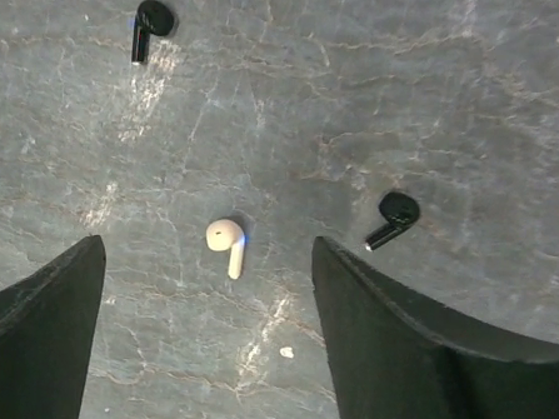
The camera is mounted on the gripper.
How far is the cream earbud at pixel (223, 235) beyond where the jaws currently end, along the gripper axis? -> about 5.3 centimeters
